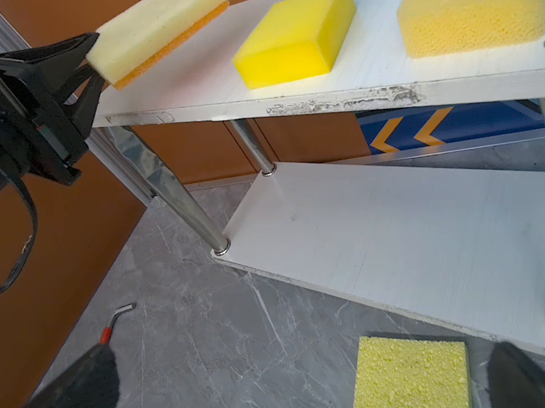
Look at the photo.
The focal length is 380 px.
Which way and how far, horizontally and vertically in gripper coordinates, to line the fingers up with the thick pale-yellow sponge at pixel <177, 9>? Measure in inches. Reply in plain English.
To center the thick pale-yellow sponge at pixel <177, 9> on the tool axis, the gripper moves 4.3 inches left and 1.8 inches up.
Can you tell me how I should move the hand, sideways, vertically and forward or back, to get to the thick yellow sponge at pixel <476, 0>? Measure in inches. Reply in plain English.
Your fingertips get to the thick yellow sponge at pixel <476, 0> if you move the hand 3.3 inches right, 2.6 inches up and 5.3 inches forward.
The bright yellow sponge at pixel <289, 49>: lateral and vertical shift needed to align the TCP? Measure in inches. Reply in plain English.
Lining up the fingers on the bright yellow sponge at pixel <289, 49> means moving them 0.4 inches left and 1.2 inches up.
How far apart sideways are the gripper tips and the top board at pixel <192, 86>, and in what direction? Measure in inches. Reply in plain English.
Centering the tool tip on the top board at pixel <192, 86> calls for a sideways translation of 4.2 inches left.
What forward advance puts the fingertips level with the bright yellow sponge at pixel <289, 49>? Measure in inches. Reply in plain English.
The approach-axis offset between the TCP and the bright yellow sponge at pixel <289, 49> is 7.6 inches.
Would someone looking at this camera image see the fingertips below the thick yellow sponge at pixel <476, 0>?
Yes.
